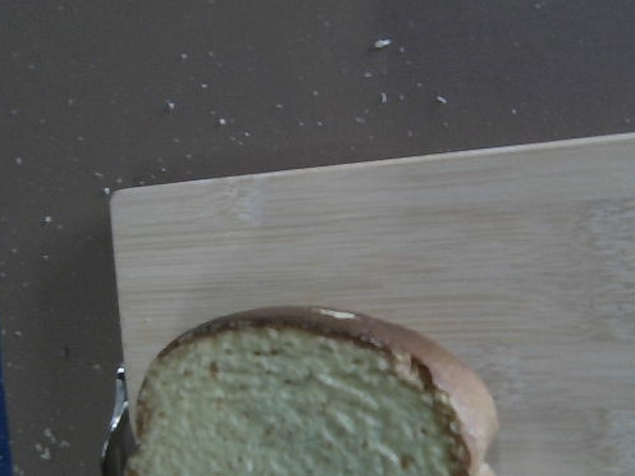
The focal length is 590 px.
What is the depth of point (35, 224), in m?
0.23
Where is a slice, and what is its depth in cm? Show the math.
Position in the image: (328, 458)
Edges: (138, 451), (485, 451)
Apparent size = 485 - 138 = 347 px
Physical size: about 8.9 cm
Depth = focal length * physical size / apparent size = 590 * 8.9 / 347 = 15.1 cm
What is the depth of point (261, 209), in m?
0.19
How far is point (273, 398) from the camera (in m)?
0.14
